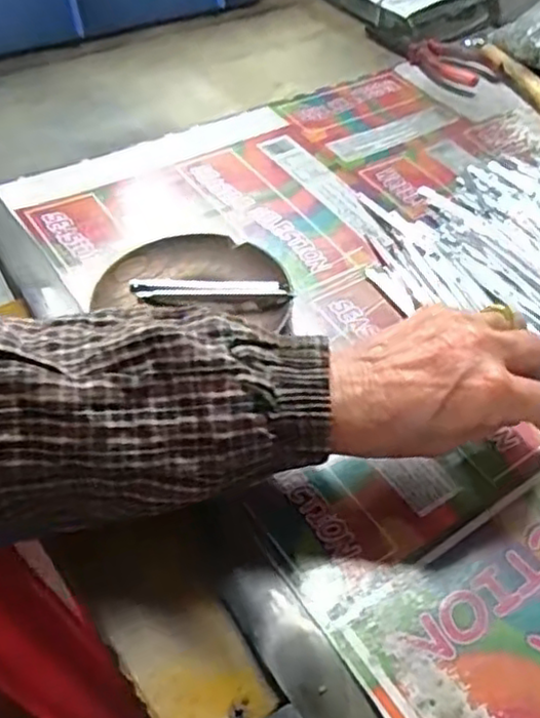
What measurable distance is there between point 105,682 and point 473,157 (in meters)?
0.58

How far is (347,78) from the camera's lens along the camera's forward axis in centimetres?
63.6

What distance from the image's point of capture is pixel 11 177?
21.27 inches

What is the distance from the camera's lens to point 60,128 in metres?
0.58

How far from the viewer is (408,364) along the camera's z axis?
0.31 meters

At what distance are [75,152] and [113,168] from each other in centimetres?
3.4

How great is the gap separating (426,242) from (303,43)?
0.32 meters

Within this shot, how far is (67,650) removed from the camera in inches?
24.04

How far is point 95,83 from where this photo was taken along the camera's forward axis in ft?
2.07

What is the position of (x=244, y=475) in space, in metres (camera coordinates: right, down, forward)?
(-0.009, 0.051, 0.303)

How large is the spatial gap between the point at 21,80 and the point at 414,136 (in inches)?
13.02

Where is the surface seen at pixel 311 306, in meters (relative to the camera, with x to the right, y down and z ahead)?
(0.029, -0.033, 0.444)

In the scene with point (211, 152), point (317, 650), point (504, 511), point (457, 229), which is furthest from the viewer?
point (211, 152)

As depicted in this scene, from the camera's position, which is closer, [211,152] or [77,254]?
[77,254]

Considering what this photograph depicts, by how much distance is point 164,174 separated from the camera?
54.4cm

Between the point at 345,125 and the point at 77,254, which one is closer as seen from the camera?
the point at 77,254

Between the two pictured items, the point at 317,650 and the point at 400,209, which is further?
the point at 400,209

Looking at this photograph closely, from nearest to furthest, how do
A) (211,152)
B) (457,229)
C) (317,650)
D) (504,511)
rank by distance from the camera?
(317,650), (504,511), (457,229), (211,152)

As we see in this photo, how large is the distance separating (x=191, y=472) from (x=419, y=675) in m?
0.13

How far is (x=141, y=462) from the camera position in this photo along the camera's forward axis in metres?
0.30

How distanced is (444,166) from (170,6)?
0.32 metres

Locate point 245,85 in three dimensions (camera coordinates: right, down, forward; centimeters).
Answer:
(-1.7, -24.1, 63.1)

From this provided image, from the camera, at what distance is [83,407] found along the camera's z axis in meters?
0.29
